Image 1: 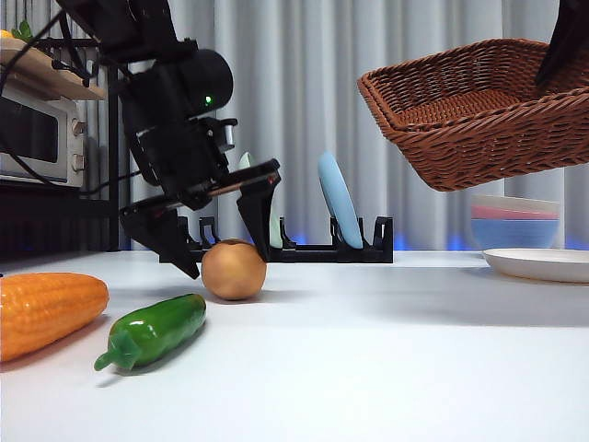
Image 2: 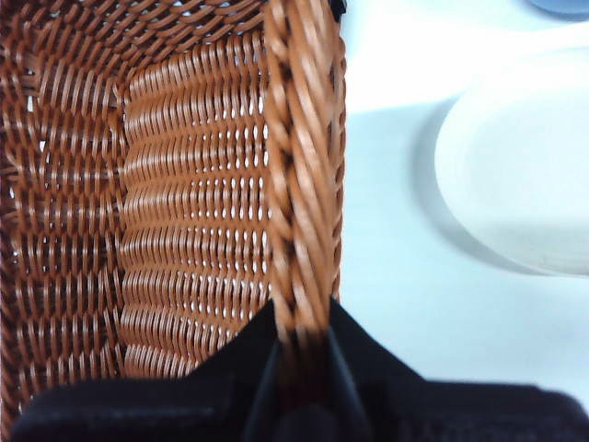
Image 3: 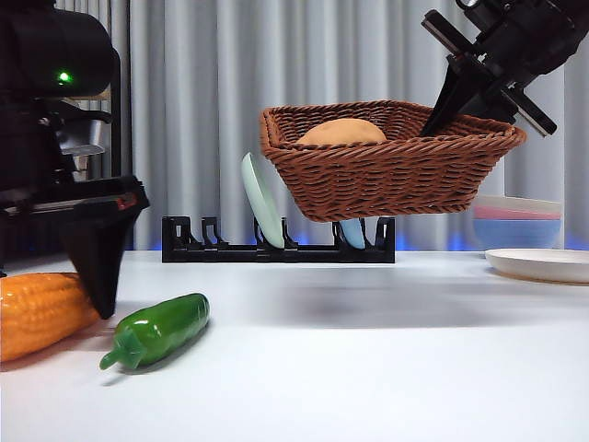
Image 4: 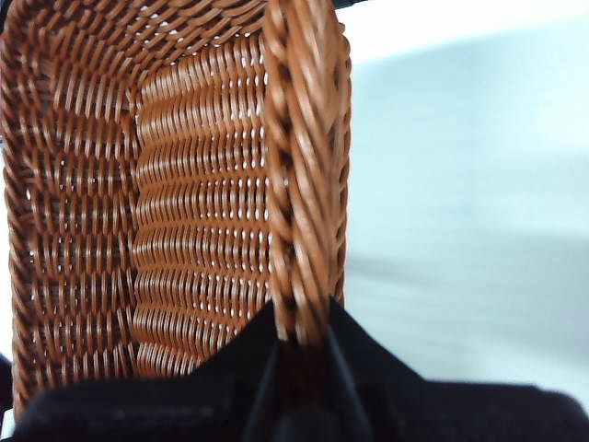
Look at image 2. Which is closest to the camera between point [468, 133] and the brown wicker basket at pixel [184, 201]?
The brown wicker basket at pixel [184, 201]

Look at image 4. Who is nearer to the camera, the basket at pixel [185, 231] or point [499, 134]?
The basket at pixel [185, 231]

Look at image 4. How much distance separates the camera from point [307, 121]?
Approx. 0.100m

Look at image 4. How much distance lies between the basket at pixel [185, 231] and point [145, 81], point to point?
Approx. 0.096m

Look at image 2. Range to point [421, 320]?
Approx. 0.328m

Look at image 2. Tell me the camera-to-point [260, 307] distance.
Approx. 0.183m

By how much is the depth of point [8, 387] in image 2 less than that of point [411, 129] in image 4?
0.109m

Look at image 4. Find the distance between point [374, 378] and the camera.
Approx. 0.079m

